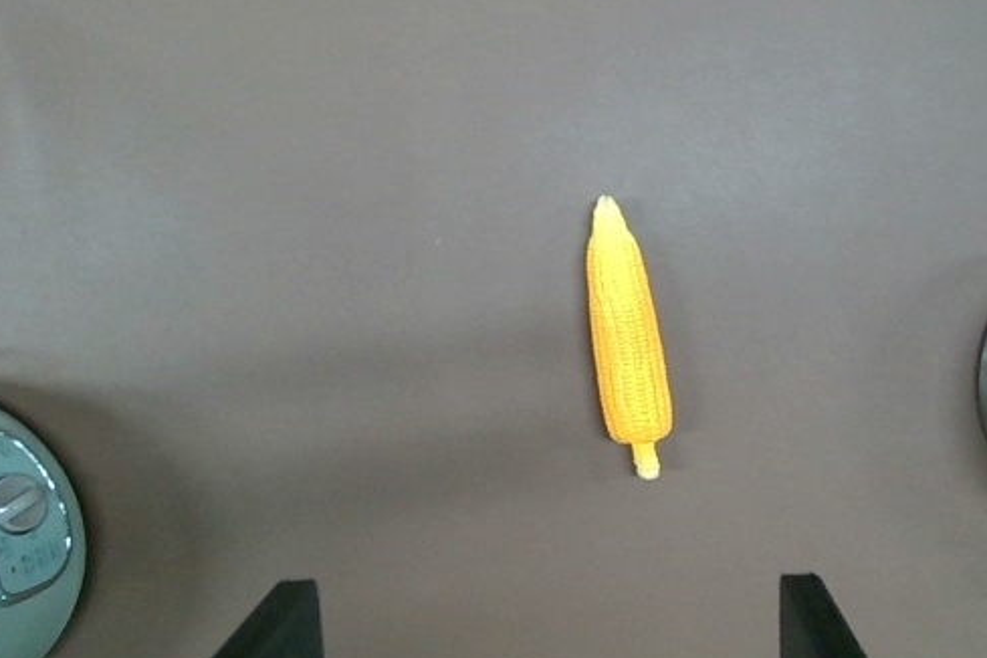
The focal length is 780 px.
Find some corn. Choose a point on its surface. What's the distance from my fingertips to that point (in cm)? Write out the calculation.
Where the fingertips would meet: pixel (553, 586), depth ≈ 16.4 cm
Corn: pixel (624, 338), depth ≈ 54.8 cm
Ahead = object depth − fingertip depth = 54.8 − 16.4 = 38.4 cm
Right of the fingertips ≈ 2.5 cm
Down from the fingertips ≈ -3.4 cm
Distance = √(ahead² + right² + down²) = √(38.4² + 2.5² + (-3.4)²) = 38.6 cm
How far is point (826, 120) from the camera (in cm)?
57.9
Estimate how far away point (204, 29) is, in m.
0.569
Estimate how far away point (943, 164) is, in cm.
58.3
